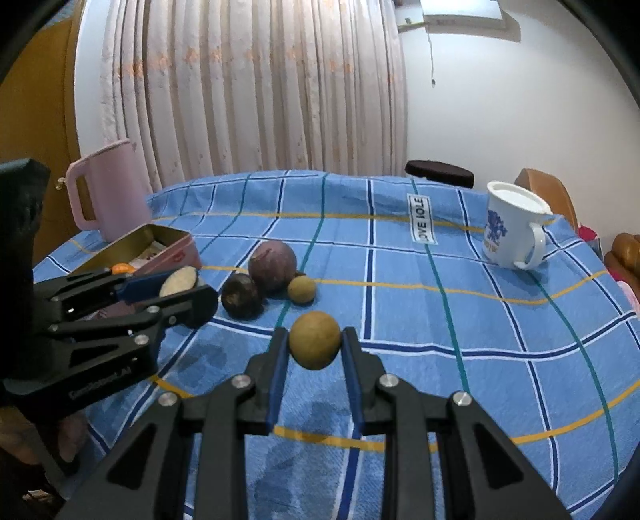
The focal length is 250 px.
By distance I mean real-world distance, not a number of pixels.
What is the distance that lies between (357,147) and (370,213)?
1.684 m

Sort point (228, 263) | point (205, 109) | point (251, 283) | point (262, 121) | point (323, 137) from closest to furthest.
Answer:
1. point (251, 283)
2. point (228, 263)
3. point (205, 109)
4. point (262, 121)
5. point (323, 137)

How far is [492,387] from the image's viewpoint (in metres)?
0.130

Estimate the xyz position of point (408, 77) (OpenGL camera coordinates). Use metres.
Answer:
(0.965, 1.978, -1.726)

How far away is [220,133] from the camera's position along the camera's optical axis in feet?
3.440

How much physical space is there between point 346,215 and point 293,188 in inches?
4.24

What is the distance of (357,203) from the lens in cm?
36.9

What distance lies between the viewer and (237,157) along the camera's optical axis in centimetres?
121.2

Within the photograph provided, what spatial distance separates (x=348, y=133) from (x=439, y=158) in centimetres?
109.0

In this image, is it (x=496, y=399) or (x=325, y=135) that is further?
(x=325, y=135)

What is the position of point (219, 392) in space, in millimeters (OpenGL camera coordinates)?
(-31, -39, -69)

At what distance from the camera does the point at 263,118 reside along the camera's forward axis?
116.2cm

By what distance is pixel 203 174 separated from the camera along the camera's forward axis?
105.3 centimetres

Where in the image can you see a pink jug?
(108,190)

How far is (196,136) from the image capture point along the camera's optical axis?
0.938m

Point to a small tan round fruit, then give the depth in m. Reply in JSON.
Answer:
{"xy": [315, 340], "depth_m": 0.107}

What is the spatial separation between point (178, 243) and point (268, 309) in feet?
0.453

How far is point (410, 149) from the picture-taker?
7.165 feet

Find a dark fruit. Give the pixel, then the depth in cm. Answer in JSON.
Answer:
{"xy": [241, 295], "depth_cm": 21.0}

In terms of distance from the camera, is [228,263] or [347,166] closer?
[228,263]
